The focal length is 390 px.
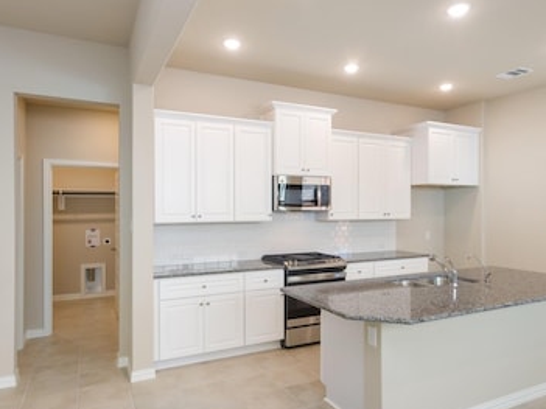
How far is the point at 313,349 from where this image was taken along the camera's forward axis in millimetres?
4114

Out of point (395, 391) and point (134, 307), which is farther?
point (134, 307)

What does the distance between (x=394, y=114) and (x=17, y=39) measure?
4495mm

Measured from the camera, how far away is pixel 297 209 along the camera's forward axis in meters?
4.40

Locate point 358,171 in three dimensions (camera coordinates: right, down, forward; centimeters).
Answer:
(109, -40, 489)

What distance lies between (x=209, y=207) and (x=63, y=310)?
11.4ft

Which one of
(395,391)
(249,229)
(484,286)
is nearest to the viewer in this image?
(395,391)

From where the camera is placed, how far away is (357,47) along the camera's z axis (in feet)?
12.2

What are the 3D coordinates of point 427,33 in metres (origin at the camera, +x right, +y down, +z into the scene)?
(1.35, -1.48, 3.41)

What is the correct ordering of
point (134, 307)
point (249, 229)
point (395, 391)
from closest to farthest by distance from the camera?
point (395, 391) → point (134, 307) → point (249, 229)

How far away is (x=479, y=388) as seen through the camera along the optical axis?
8.80ft

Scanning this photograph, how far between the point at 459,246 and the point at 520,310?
9.79 feet

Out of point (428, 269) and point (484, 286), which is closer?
point (484, 286)

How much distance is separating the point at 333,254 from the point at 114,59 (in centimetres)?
327

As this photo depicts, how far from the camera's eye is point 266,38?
3.53m

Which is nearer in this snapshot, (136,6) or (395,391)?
(395,391)

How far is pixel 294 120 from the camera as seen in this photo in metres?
4.37

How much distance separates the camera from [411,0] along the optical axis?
2879 millimetres

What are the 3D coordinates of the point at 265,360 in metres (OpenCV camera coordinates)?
(-0.07, 1.54, 3.81)

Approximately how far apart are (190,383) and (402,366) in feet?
6.11

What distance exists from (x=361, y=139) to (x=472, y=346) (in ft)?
9.59

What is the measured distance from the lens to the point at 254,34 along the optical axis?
11.4 feet

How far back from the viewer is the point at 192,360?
3747 mm
